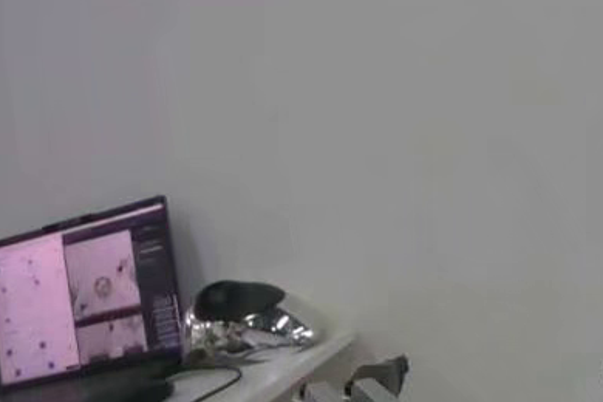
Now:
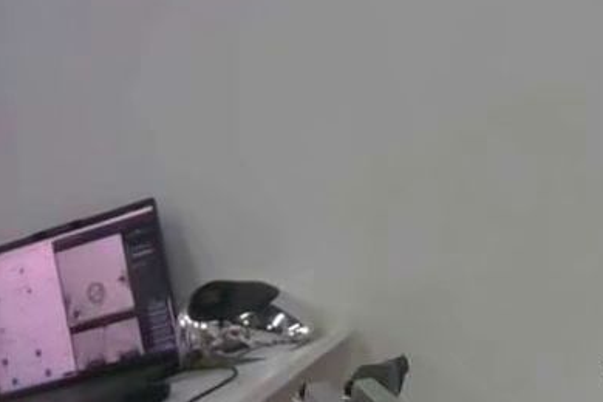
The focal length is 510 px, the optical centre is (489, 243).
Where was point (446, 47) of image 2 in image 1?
[461, 58]
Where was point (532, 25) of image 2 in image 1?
[548, 40]
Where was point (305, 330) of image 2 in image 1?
[309, 333]
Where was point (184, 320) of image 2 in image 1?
[190, 319]
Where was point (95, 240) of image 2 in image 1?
[104, 235]
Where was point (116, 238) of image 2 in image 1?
[126, 234]
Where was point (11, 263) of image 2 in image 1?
[20, 254]
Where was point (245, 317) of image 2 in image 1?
[250, 319]
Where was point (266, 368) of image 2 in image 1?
[271, 370]
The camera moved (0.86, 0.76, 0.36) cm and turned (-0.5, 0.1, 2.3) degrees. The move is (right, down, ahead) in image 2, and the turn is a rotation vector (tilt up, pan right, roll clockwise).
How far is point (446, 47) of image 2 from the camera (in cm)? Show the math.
Match in image 1: (461, 58)
Lens distortion: small
Corrected for the turn = (461, 58) rotated by (0.5, -0.1, -2.3) degrees = (452, 54)
Shift in y = 54 − 47 = 7 px, too small to triangulate
Depth ≈ 63.7 cm
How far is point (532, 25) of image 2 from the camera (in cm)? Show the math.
Match in image 1: (548, 40)
Lens distortion: small
Corrected for the turn = (548, 40) rotated by (0.5, -0.1, -2.3) degrees = (539, 33)
Shift in y = 33 − 25 = 8 px, too small to triangulate
Depth ≈ 62.1 cm
